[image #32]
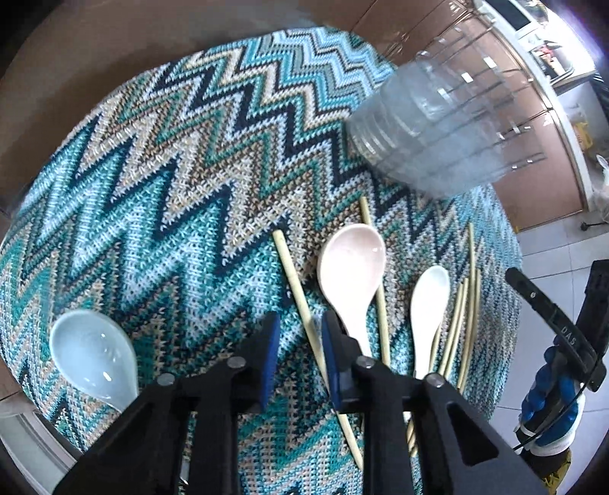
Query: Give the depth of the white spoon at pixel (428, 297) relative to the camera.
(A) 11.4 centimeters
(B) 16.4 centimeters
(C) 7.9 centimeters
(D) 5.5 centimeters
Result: B
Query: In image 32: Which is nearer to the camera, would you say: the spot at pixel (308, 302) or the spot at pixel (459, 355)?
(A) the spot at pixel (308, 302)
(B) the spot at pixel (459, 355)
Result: A
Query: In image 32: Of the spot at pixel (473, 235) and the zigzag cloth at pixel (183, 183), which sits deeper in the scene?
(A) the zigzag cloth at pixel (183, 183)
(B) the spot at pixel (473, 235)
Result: B
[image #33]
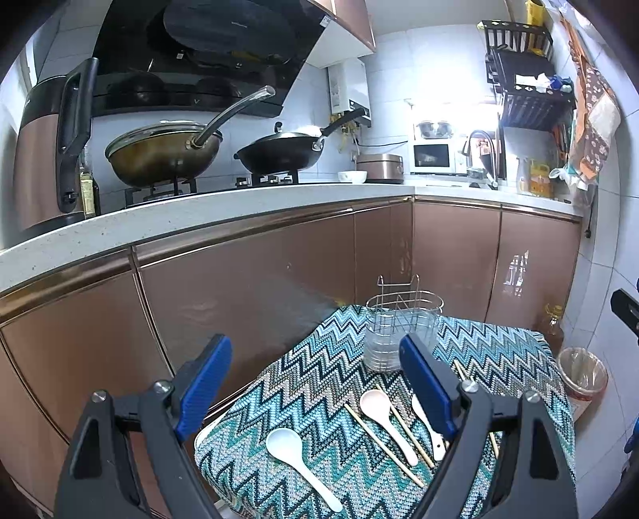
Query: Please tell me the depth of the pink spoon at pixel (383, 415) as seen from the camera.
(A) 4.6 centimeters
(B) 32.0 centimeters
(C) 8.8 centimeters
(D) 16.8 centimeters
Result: B
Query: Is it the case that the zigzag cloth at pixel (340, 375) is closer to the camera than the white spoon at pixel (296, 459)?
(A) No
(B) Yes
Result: A
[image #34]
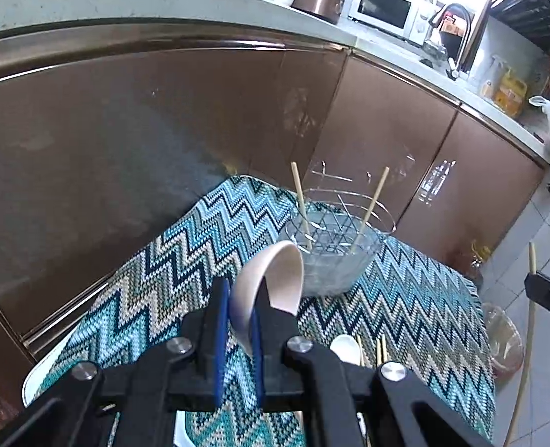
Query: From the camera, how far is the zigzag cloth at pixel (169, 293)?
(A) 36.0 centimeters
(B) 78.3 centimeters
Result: A
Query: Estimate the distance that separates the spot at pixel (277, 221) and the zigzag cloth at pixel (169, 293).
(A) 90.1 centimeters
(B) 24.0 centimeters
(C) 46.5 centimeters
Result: B
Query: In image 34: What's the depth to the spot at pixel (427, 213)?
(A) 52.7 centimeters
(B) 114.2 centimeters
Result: B
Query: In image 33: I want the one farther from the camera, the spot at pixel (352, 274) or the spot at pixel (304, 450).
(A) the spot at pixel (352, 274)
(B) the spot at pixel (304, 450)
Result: A
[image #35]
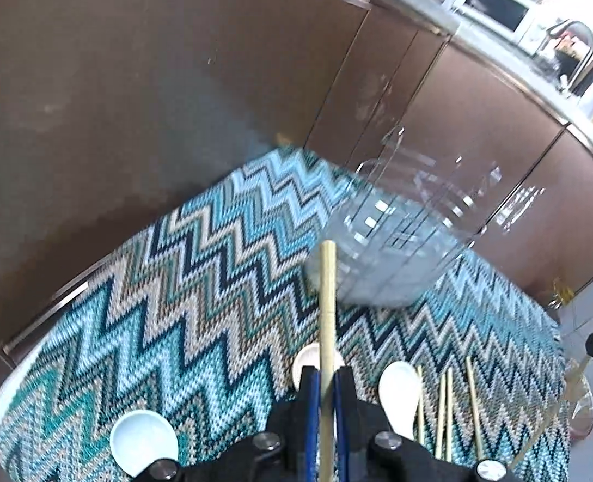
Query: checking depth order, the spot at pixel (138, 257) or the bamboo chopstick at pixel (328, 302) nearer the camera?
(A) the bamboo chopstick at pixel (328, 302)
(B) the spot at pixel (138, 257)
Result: A
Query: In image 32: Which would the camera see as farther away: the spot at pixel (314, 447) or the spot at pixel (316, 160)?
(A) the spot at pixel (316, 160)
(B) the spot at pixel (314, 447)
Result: A
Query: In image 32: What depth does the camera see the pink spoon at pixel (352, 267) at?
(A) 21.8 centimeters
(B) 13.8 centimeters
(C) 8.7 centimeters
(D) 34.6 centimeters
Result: B
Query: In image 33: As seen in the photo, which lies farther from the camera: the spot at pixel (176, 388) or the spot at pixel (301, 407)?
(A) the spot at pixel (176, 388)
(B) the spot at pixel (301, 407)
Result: B
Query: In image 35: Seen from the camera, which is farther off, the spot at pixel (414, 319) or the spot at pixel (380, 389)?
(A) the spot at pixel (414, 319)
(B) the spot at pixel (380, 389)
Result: A
